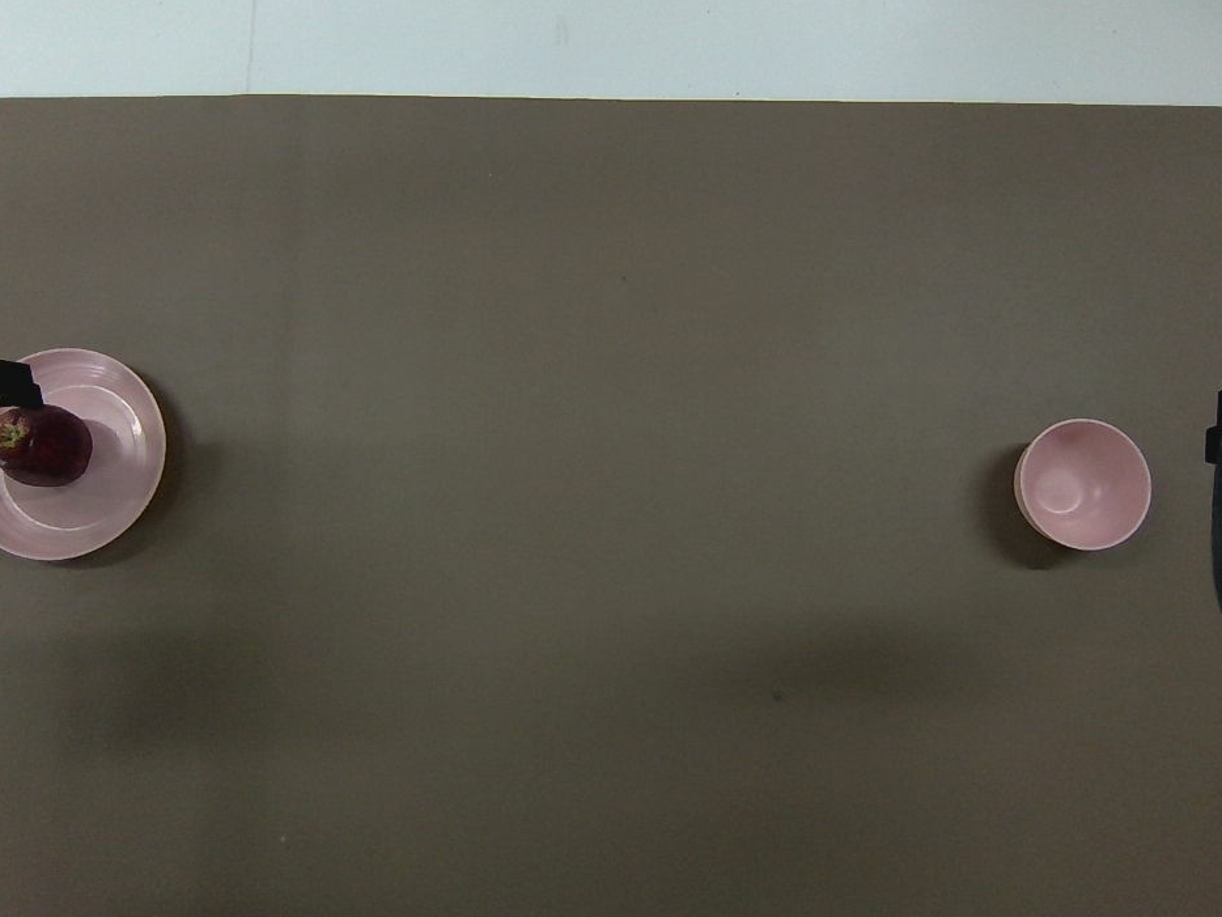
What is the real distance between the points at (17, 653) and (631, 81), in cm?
81.9
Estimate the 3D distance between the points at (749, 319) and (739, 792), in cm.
45.5
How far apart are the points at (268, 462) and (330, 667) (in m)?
0.206
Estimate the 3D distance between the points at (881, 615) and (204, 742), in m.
0.644
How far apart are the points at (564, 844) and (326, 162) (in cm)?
71.2
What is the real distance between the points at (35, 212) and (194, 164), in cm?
16.5
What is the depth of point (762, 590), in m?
0.861
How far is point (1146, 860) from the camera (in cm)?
83.4
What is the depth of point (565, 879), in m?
0.822
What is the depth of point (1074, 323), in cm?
89.7
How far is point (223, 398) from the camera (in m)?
0.879
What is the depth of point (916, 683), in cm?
85.4
